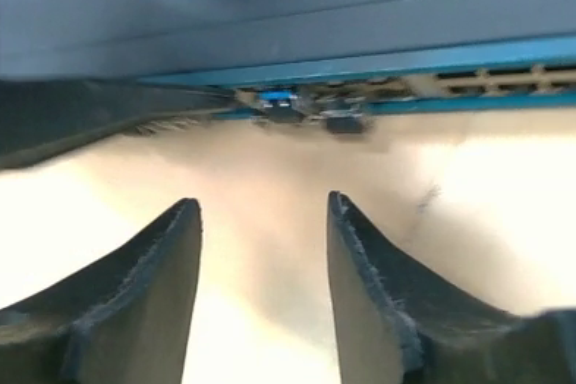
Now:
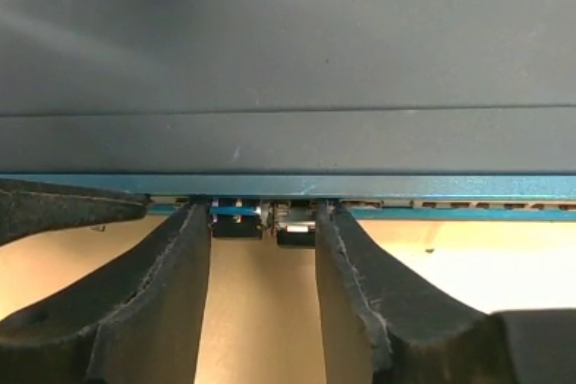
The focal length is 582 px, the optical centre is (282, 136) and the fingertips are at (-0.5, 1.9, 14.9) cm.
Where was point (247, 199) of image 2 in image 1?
[287, 84]
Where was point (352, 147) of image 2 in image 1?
[364, 33]
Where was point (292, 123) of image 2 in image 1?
[318, 20]
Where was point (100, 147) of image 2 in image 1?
[177, 55]
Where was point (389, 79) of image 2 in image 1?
out of view
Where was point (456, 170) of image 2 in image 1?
[449, 43]
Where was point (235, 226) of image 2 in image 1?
[283, 109]
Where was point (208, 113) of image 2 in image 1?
[258, 20]
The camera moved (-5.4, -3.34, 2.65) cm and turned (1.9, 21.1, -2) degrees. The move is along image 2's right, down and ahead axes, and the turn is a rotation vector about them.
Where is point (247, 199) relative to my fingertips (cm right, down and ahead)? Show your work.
Match in image 1: (287, 84)
Lens distortion: small
Without the rotation = (287, 84) rotated by (-1.9, -21.1, 2) degrees = (65, 97)
Shift in x = 65 − 247 = -182 px
Pixels from centre = 65 − 282 = -217 px
Depth = (focal length × move right − pixels from centre × move ahead) / shift = (582 × (-5.4) − (-217) × 2.65) / (-182) = (-3142.8 − (-575.05)) / (-182) = -2567.75 / (-182) = 14.1 cm
Right of the camera = (x − centre x) × depth / focal length = (247 − 282) × 14.1 / 582 = -0.8 cm
Down from the camera = (y − centre y) × depth / focal length = (199 − 136) × 14.1 / 582 = 1.5 cm
Offset = (right, down, depth) − fingertips = (-0.8, 1.5, 14.1) − (-0.5, 1.9, 14.9) = (-0.3, -0.4, -0.8) cm
Would the fingertips close on that exact spot? yes
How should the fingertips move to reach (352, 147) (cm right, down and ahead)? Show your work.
Match in image 1: (364, 33)
Lens distortion: small
Without the rotation = (364, 33) rotated by (-1.9, -21.1, 2) degrees = (150, 51)
Shift in x = 150 − 352 = -202 px
Pixels from centre = 150 − 282 = -132 px
Depth = (focal length × move right − pixels from centre × move ahead) / shift = (582 × (-5.4) − (-132) × 2.65) / (-202) = (-3142.8 − (-349.8)) / (-202) = -2793 / (-202) = 13.8 cm
Right of the camera = (x − centre x) × depth / focal length = (352 − 282) × 13.8 / 582 = 1.7 cm
Down from the camera = (y − centre y) × depth / focal length = (147 − 136) × 13.8 / 582 = 0.3 cm
Offset = (right, down, depth) − fingertips = (1.7, 0.3, 13.8) − (-0.5, 1.9, 14.9) = (2.2, -1.6, -1.1) cm
Would the fingertips close on that exact spot? no
